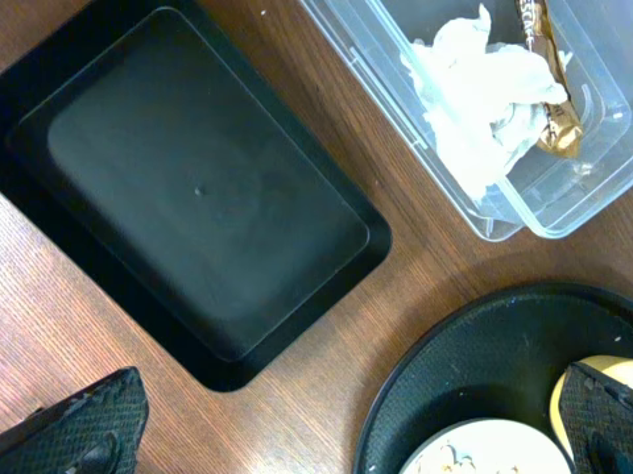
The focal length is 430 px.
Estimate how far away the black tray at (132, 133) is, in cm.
31.2
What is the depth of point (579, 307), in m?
0.409
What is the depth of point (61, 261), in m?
0.333
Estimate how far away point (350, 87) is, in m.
0.361
